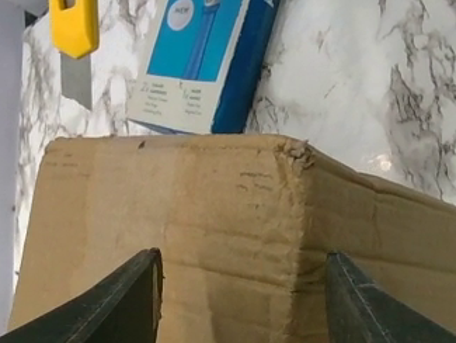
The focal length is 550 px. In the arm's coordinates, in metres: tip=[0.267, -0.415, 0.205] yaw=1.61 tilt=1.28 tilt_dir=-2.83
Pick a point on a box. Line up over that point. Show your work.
Box: pixel (244, 212)
Where the gripper would land: (246, 265)
Offset right in the picture ≈ 0.001 m
Offset up in the picture ≈ 0.015 m
Picture right, in the arm's axes = (cos(yaw), sin(yaw)) = (cos(1.61), sin(1.61)) = (-0.039, 0.999)
Picture up, in the arm's axes = (-sin(yaw), cos(yaw)) = (-0.999, -0.039)
Move = offset right * picture right + offset up * picture up = 0.001 * (-0.039, 0.999) + 0.015 * (-0.999, -0.039) = (-0.015, 0.000) m
Goal = tip + move = (0.267, -0.415) + (-0.015, 0.000) = (0.252, -0.415) m
Length of the move = sqrt((-0.015)^2 + 0.000^2) = 0.015 m
Lined up before the move (within 0.02 m)? 0.015 < 0.02, so yes
